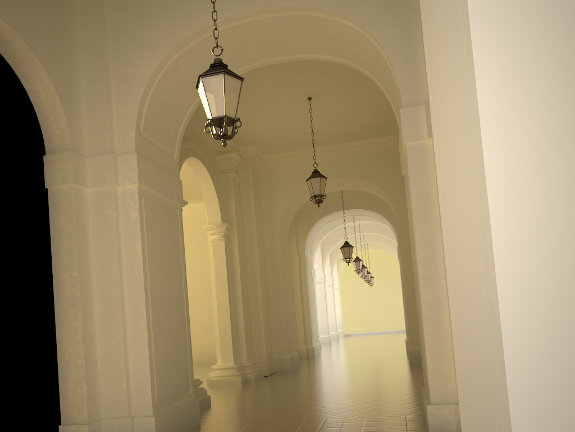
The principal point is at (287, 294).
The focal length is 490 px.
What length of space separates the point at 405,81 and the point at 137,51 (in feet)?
12.1

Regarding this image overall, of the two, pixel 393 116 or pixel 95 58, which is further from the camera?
pixel 393 116

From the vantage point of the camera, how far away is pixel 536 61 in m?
1.49

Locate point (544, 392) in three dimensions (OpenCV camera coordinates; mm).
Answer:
(760, 289, 1455)

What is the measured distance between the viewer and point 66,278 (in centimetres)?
648

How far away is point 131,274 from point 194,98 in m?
3.14

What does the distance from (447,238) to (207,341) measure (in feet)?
59.7

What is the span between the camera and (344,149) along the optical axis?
575 inches

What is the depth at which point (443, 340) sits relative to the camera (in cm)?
582

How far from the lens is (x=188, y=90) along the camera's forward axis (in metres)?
7.63

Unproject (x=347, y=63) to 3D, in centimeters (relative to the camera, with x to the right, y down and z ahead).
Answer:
(92, -351, 748)

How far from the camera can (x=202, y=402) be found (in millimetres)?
9596

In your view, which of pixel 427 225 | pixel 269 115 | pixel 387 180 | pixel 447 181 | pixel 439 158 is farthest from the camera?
pixel 387 180

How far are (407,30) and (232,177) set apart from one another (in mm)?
8139

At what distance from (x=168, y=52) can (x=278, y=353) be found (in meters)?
9.78

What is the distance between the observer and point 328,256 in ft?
104

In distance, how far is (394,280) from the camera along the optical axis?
4038 centimetres

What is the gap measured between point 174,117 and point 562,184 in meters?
7.19

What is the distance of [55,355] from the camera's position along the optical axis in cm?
645

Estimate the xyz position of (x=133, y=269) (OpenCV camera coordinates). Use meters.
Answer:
(-2.11, -0.34, 6.72)

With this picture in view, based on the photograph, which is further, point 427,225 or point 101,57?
point 101,57

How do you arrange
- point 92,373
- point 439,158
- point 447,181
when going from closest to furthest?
point 447,181 < point 439,158 < point 92,373

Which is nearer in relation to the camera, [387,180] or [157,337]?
[157,337]
